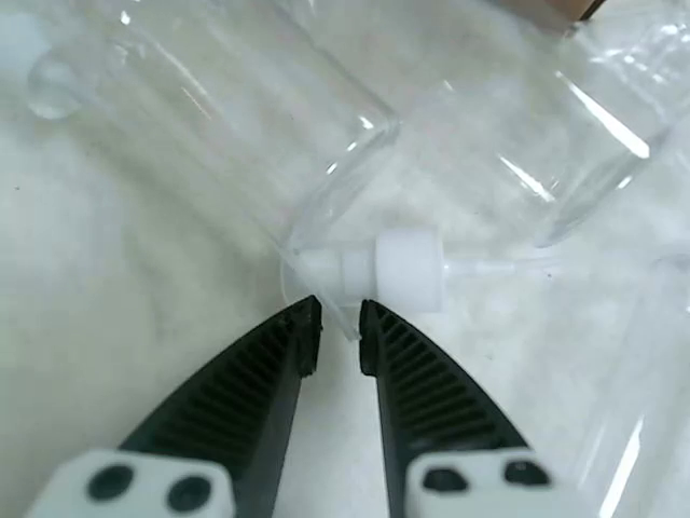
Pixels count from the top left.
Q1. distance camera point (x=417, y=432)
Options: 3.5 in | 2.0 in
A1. 3.5 in

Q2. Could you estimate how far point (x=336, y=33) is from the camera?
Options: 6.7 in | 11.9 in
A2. 6.7 in

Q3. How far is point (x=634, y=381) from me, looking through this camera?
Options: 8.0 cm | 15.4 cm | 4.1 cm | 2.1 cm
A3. 15.4 cm

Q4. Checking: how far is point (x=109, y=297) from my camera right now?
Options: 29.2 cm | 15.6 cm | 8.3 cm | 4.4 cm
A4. 15.6 cm

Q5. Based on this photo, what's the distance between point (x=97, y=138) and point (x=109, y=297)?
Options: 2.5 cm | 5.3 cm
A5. 5.3 cm

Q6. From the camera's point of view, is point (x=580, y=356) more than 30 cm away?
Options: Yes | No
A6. No

